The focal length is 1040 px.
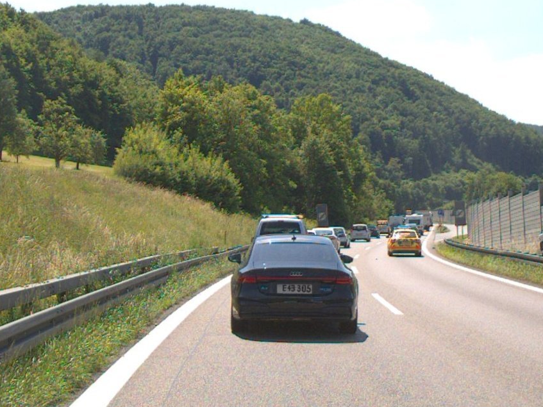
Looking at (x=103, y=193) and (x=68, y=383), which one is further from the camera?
(x=103, y=193)

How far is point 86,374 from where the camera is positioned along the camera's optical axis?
32.8 feet

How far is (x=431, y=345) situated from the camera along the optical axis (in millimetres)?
13919

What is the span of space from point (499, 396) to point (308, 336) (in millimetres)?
5296

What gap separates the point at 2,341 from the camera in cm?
824

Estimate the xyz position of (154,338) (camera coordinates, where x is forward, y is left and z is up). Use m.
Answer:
(14.42, 1.64, -1.80)

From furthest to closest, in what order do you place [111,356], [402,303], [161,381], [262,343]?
[402,303] > [262,343] > [111,356] > [161,381]

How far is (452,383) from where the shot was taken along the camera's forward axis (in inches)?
416

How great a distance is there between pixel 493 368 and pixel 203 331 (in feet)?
16.9

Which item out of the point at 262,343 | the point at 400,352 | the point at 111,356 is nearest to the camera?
the point at 111,356

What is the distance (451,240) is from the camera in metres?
62.6

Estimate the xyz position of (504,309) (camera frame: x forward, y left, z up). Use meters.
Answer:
(20.36, -4.55, -1.98)

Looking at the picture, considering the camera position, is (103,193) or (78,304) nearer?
(78,304)

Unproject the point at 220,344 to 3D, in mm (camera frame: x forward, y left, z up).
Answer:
(13819, 683, -1796)

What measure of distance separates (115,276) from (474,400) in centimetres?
836

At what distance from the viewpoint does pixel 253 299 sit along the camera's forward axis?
46.9ft

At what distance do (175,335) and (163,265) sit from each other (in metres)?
7.44

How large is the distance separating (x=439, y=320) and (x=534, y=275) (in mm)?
14079

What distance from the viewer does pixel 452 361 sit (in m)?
12.3

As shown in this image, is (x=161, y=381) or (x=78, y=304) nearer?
(x=161, y=381)

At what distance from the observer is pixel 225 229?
68697mm

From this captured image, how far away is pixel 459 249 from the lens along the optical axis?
53739mm

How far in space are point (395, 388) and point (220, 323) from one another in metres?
6.92
